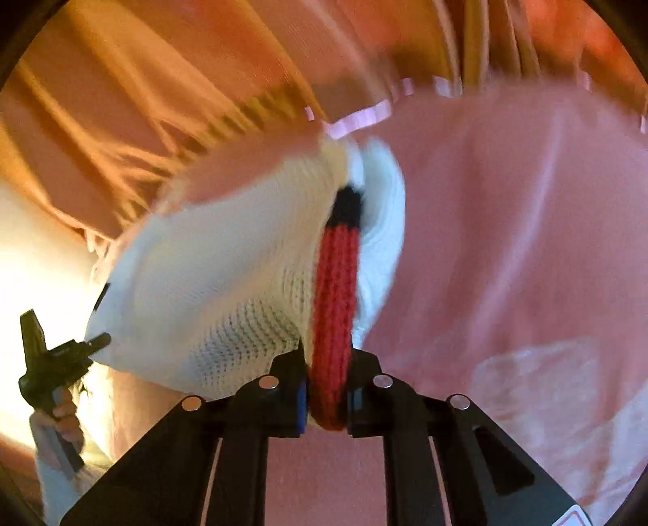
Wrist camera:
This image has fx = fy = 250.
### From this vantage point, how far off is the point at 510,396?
116 millimeters

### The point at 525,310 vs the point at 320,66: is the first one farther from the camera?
no

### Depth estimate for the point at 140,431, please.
223 millimeters

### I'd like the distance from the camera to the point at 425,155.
229 millimeters

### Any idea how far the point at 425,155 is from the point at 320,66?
168 millimeters

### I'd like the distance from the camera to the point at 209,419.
63 millimeters

